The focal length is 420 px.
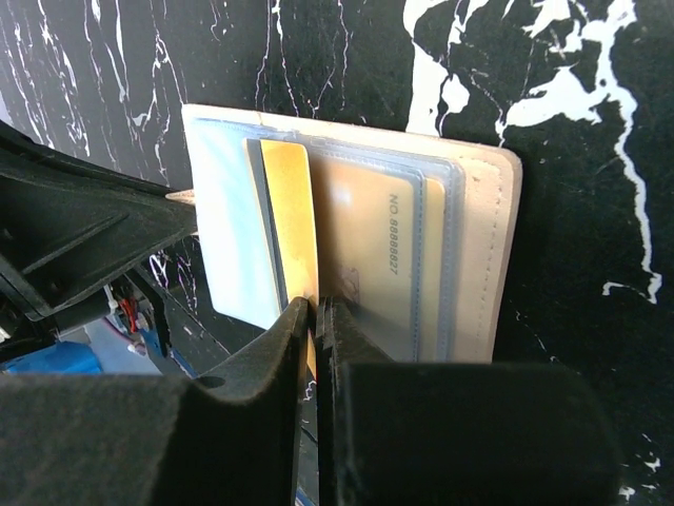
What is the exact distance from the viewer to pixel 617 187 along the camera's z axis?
0.278 feet

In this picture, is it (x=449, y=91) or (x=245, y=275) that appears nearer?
(x=449, y=91)

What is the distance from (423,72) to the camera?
106 mm

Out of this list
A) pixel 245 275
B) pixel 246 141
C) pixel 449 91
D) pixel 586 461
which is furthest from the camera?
pixel 245 275

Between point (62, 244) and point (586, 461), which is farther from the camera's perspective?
point (62, 244)

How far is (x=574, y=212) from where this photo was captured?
9.2 cm

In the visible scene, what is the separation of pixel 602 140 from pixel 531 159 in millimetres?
15

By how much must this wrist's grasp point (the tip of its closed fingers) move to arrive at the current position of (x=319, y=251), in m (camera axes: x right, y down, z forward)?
(0.002, -0.019, 0.001)

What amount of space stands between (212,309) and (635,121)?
9.27 inches

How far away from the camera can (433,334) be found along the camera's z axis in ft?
0.416

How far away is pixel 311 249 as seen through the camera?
5.77 inches

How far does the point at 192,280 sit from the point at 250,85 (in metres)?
0.149

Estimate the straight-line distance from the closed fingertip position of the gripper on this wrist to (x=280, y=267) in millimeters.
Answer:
30

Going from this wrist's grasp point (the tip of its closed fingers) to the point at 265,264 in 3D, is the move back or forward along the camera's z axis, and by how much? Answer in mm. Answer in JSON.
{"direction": "forward", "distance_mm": 30}

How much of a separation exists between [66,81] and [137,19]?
148 mm

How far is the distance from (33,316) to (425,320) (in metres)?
0.171

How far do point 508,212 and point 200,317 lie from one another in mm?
231

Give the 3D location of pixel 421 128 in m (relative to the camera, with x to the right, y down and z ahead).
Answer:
(0.023, -0.035, 0.112)

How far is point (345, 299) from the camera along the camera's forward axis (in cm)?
15.1

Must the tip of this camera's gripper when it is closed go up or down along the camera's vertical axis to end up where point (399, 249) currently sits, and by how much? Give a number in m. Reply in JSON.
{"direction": "up", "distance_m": 0.019}

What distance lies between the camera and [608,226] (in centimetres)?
8.9

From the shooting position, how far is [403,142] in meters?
0.114

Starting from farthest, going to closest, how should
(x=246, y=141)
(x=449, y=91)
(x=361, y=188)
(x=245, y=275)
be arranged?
1. (x=245, y=275)
2. (x=246, y=141)
3. (x=361, y=188)
4. (x=449, y=91)

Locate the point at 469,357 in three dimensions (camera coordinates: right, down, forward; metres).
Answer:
(0.038, 0.029, 0.121)

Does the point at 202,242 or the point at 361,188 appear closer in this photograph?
the point at 361,188

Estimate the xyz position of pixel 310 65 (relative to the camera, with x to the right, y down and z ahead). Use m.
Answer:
(-0.009, -0.061, 0.132)

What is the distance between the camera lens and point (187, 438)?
3.7cm
